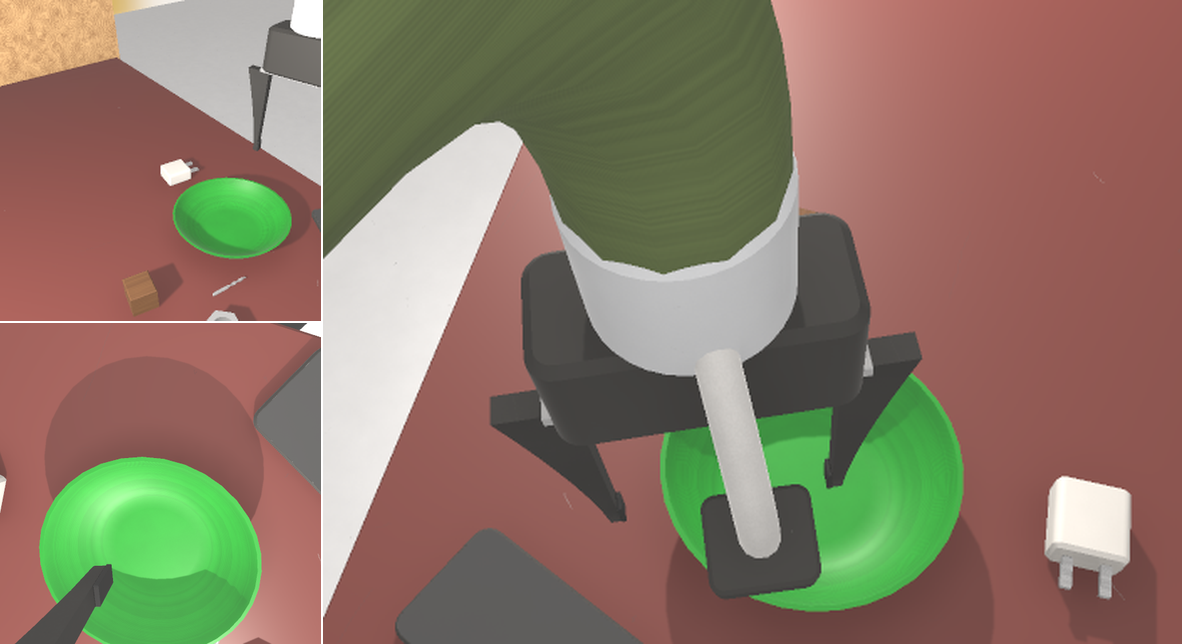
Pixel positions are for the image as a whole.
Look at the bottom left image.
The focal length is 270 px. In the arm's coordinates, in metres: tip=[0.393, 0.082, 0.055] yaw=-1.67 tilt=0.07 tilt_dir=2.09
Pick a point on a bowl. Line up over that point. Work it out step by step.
Bowl: pixel (153, 551)
Where the gripper would land: (220, 499)
Gap right in the picture ≈ -0.060 m
Gap up in the picture ≈ -0.057 m
Picture right, in the arm's axes = (cos(yaw), sin(yaw)) = (cos(-1.67), sin(-1.67)) = (-0.099, -0.995)
Picture up, in the arm's axes = (-sin(yaw), cos(yaw)) = (0.995, -0.099)
Move = gap right × picture right + gap up × picture up = -0.060 × (-0.099, -0.995) + (-0.057) × (0.995, -0.099) = (-0.051, 0.065) m
Target = tip + move = (0.393, 0.082) + (-0.051, 0.065) = (0.342, 0.147) m
Length of the move = √((-0.051)² + 0.065²) = 0.083 m
Lined up already (within 0.02 m)? 0.083 ≥ 0.02, so no
